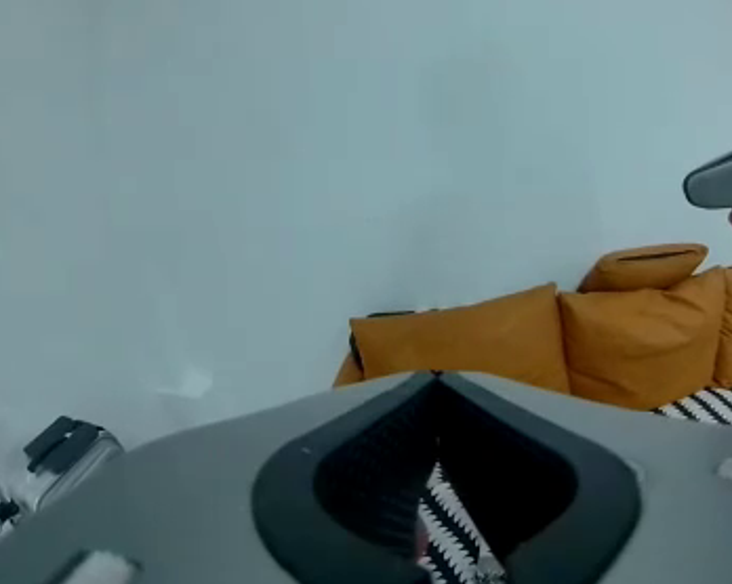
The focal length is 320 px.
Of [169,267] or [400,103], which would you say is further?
[169,267]

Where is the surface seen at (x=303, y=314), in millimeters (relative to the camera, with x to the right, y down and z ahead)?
(-198, 72, 1050)

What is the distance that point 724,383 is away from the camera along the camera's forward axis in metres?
0.596

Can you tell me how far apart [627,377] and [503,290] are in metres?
0.428

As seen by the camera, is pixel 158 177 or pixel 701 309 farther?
pixel 158 177

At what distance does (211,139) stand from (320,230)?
1.477 ft

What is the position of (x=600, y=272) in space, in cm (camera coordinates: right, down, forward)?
(62.0, -3.0, 70.2)

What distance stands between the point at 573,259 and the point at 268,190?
93.7cm

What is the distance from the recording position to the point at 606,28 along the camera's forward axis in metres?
0.528

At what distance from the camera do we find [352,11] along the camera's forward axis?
26.99 inches

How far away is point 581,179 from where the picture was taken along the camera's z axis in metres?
0.716

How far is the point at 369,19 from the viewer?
0.687m

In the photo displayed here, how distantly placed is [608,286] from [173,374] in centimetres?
156.9

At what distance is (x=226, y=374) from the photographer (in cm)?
120.6

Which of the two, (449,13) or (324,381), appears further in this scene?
(324,381)

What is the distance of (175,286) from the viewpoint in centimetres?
112.3

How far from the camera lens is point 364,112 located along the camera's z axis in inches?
31.06

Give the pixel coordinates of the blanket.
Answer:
(453, 549)
